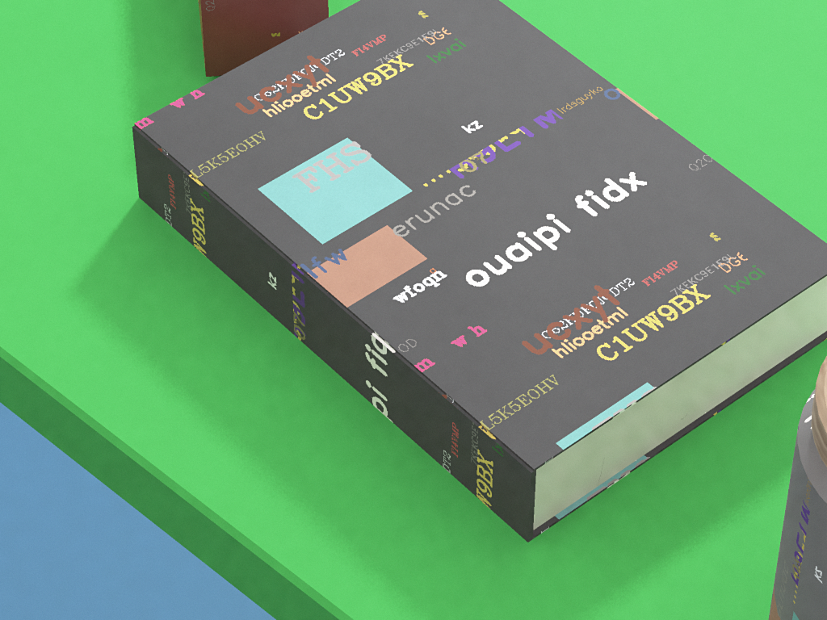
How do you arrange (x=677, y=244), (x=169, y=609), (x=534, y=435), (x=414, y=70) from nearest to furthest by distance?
1. (x=534, y=435)
2. (x=677, y=244)
3. (x=414, y=70)
4. (x=169, y=609)

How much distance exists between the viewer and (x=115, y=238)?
964 mm

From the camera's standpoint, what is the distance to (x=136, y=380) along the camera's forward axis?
91.8 centimetres

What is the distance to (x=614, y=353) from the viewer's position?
2.887 ft

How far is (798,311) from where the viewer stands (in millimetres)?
911

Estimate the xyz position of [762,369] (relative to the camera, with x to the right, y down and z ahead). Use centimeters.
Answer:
(11.5, 1.9, 91.7)

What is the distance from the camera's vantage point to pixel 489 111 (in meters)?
0.958

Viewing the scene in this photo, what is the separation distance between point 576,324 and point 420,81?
12.6 cm

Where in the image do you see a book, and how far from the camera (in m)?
[488,244], 0.914 m

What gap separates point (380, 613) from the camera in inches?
33.56

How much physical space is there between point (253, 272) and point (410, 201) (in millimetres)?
58

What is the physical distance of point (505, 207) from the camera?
92.5 centimetres

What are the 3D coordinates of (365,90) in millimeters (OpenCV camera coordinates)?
(-17, -76, 965)

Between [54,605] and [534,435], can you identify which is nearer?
[534,435]

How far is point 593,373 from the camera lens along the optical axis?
874mm

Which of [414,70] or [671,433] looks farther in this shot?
[414,70]

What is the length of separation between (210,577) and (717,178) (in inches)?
33.95

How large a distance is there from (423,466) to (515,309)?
5.8cm
